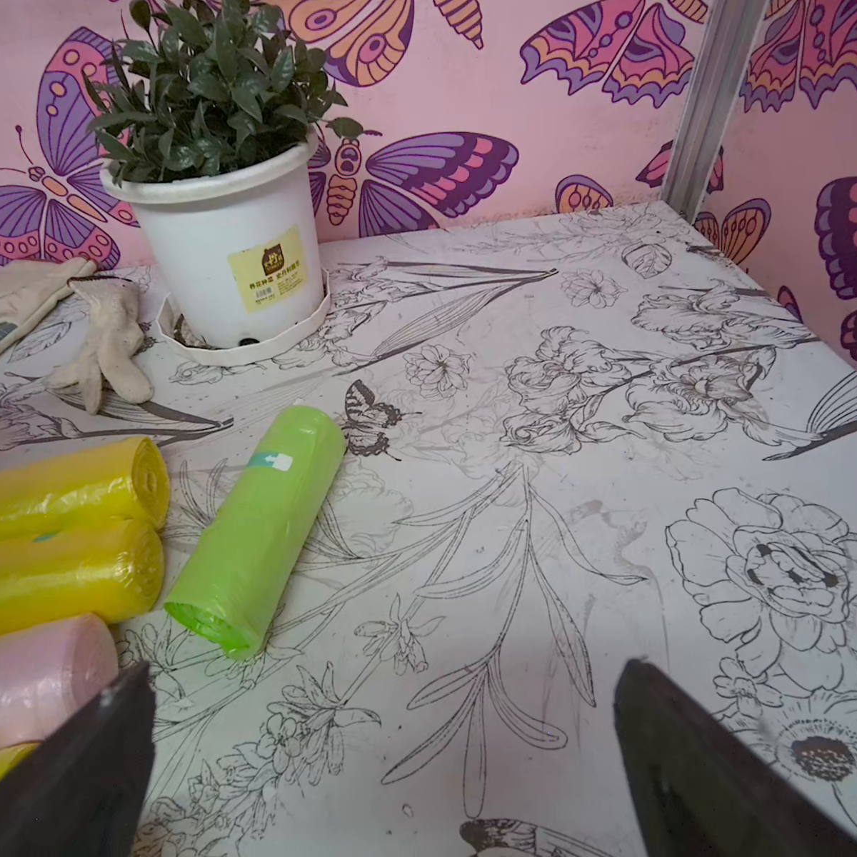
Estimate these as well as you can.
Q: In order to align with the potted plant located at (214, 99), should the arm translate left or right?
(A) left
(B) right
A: A
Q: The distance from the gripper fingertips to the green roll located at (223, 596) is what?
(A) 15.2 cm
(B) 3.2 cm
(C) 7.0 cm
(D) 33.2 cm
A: A
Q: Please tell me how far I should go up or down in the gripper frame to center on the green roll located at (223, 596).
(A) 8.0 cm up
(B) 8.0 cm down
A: B
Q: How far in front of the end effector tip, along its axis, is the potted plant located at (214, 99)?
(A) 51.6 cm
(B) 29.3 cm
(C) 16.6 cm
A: B
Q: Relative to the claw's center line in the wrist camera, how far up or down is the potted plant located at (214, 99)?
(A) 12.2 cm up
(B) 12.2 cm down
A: A
